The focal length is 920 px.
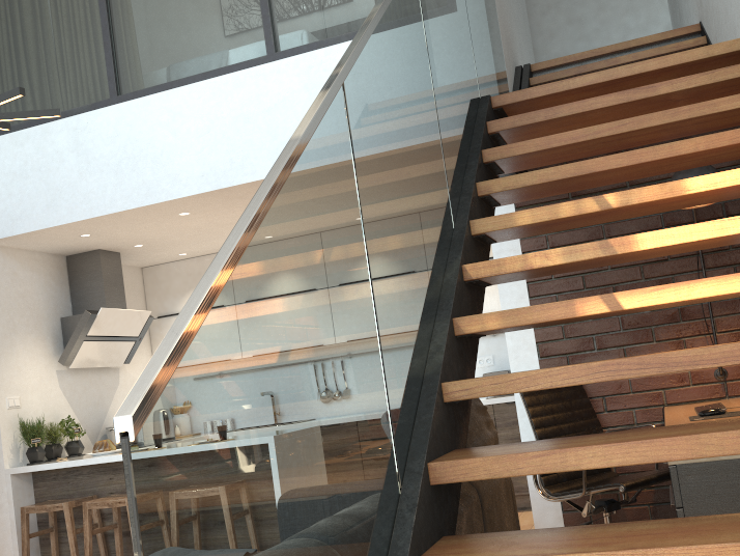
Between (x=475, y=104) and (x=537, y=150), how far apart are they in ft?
1.72

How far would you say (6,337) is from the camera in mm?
6298

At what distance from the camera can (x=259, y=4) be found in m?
5.76

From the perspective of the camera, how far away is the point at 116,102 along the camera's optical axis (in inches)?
236

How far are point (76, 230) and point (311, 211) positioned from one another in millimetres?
4914

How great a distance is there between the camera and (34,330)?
21.7 ft

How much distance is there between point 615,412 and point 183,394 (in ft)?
13.4

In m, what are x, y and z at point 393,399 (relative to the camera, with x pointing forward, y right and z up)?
(2.07, 0.05, -0.27)

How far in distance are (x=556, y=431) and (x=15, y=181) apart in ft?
12.9

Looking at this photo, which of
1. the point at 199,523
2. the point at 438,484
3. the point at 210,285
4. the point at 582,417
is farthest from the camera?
the point at 582,417

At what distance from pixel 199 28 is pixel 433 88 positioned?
10.4 feet

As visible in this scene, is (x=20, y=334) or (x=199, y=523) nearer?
(x=199, y=523)

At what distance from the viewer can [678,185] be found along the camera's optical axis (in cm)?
293

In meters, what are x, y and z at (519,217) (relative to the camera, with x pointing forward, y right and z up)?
(3.07, 0.49, 0.20)

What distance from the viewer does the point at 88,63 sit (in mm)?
6105

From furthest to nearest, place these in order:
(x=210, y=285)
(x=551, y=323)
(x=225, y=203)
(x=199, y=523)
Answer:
(x=225, y=203) > (x=551, y=323) > (x=210, y=285) > (x=199, y=523)

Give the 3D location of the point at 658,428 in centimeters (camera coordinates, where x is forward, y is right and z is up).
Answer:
(217, 67, -35)

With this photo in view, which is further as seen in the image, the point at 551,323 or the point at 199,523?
the point at 551,323

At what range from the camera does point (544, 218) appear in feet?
10.0

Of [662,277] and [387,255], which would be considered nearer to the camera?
[387,255]

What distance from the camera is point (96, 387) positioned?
7.21m

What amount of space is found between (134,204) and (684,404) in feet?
11.5

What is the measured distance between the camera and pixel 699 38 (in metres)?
5.87
